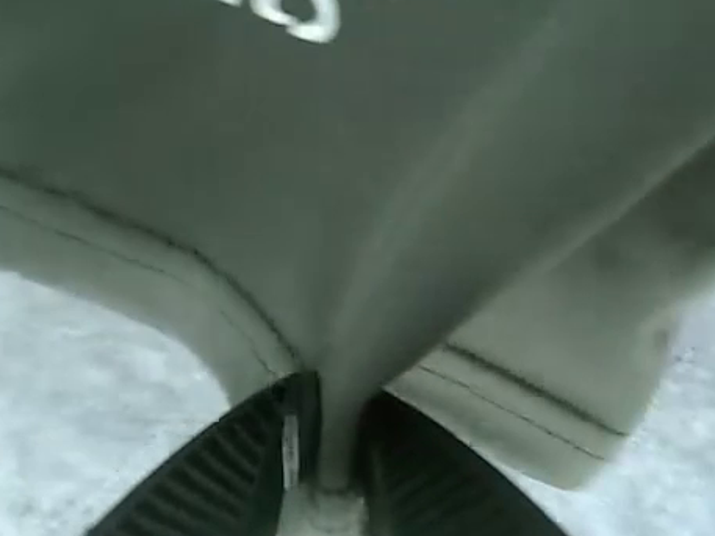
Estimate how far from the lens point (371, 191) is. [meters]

I'd estimate 0.135 meters.

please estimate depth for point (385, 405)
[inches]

About 4.9 inches from the camera.

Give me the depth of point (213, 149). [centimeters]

Around 13.8 centimeters.

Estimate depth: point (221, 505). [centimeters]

Close to 9.8 centimeters.

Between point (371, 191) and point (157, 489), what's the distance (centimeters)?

About 6.6 centimeters, straight-line.

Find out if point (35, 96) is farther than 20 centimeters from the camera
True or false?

false

